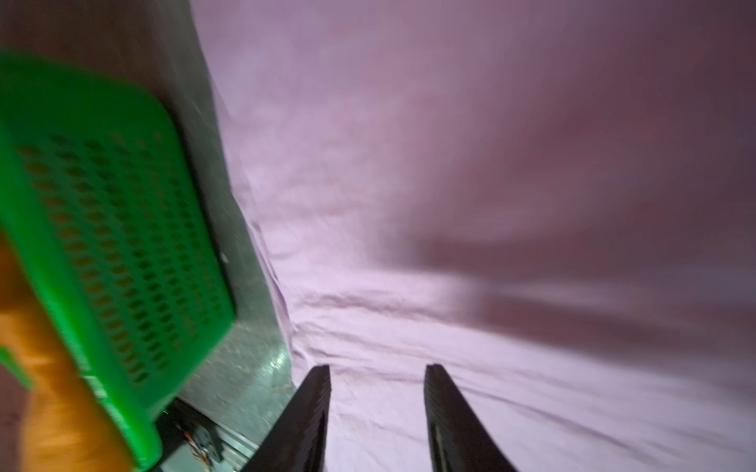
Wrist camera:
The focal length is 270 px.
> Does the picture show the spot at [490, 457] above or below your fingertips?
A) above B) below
B
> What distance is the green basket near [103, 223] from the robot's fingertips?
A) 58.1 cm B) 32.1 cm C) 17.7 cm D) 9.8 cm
C
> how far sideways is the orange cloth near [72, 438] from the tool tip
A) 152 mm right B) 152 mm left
B
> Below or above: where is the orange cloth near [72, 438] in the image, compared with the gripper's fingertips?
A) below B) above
A
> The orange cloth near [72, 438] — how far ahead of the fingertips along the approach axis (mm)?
12 mm
